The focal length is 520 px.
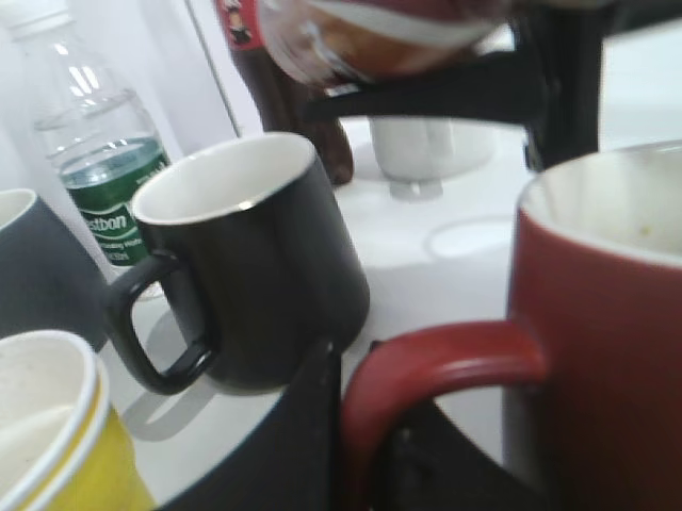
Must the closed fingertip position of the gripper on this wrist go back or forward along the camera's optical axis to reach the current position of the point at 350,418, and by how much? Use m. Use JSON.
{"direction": "back", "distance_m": 0.040}

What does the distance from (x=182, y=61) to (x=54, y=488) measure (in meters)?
0.292

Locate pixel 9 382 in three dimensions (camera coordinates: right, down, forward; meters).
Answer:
(-0.085, 0.037, 0.136)

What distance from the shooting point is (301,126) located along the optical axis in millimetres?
286

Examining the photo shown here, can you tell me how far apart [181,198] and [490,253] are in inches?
5.17

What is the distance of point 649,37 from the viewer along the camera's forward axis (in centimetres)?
40.3

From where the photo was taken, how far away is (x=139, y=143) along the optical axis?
0.237 m

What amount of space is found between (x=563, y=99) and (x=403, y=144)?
0.153 metres

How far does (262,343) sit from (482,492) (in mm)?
128

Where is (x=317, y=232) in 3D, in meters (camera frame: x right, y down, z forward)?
(-0.008, -0.002, 0.183)

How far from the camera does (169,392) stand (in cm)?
17.4

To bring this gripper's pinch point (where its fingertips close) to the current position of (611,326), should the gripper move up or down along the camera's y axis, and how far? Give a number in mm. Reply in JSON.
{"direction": "up", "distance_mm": 21}

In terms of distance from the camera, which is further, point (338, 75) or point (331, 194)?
point (331, 194)

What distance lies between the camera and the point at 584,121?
0.137 meters

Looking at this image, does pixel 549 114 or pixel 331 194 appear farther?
pixel 331 194

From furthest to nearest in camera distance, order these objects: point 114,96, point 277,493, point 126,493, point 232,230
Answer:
point 114,96
point 232,230
point 126,493
point 277,493

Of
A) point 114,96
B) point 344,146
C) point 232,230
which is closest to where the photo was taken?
point 232,230

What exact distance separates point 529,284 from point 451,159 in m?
0.213

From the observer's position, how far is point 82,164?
0.750 feet

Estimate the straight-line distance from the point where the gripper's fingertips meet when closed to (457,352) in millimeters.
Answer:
48

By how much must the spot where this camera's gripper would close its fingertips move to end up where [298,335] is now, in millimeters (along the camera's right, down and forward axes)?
(-17, 3, 66)

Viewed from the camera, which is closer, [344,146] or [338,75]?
[338,75]

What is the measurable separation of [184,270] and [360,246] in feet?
0.349

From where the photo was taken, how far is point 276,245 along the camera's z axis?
0.566 feet

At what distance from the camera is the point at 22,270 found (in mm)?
206

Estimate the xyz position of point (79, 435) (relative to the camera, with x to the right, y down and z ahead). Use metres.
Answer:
(-0.052, 0.039, 0.104)

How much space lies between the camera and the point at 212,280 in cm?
17.3
